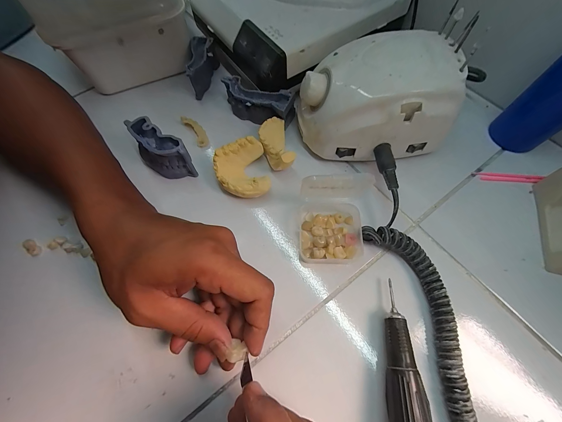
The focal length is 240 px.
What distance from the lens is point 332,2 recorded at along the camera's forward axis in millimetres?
262

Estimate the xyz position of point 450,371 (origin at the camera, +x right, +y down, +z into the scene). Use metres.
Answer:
(0.123, 0.116, 0.172)

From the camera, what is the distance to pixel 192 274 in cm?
15.1

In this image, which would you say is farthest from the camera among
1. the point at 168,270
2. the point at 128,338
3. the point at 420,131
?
the point at 420,131

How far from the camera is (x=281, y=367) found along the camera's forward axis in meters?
0.189

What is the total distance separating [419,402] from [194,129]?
320mm

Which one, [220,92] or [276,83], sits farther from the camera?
[220,92]

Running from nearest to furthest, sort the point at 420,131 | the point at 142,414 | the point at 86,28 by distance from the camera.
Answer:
the point at 142,414
the point at 420,131
the point at 86,28

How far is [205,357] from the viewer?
0.589 feet

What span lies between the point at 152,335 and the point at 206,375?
0.057 meters

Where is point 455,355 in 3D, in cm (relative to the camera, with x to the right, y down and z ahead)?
(12.7, 10.6, 17.3)

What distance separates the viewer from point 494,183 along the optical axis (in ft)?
0.804

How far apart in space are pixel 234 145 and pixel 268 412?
21.5cm

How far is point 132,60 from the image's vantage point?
0.929 feet

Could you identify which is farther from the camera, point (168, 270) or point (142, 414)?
point (142, 414)

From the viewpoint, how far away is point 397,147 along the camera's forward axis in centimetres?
23.6

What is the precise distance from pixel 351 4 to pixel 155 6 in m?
0.210

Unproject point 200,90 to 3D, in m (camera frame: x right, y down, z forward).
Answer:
(-0.101, -0.152, 0.299)

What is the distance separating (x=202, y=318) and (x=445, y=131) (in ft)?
0.882

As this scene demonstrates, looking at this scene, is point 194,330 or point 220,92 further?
point 220,92

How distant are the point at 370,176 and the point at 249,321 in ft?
0.606

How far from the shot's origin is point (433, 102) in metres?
0.202

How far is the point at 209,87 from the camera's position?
0.316 metres
